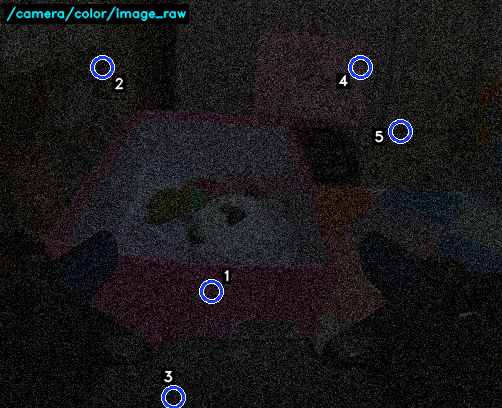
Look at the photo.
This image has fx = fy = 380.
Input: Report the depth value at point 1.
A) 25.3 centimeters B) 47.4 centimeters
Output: A
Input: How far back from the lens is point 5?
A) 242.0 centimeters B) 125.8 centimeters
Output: B
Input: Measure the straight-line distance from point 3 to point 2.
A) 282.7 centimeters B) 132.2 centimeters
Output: B
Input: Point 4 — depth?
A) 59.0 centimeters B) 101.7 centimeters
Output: B
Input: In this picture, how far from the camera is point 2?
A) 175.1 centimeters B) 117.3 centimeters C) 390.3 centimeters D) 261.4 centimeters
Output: B
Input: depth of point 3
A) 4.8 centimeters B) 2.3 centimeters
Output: A
